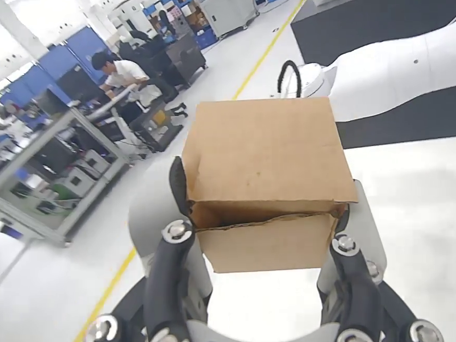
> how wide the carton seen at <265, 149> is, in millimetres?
Approx. 73 millimetres
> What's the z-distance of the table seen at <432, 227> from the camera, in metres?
Approx. 0.477 metres
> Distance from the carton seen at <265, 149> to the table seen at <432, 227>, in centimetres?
Approx. 49.5 centimetres
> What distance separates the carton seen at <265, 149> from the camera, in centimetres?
Approx. 12.4 centimetres
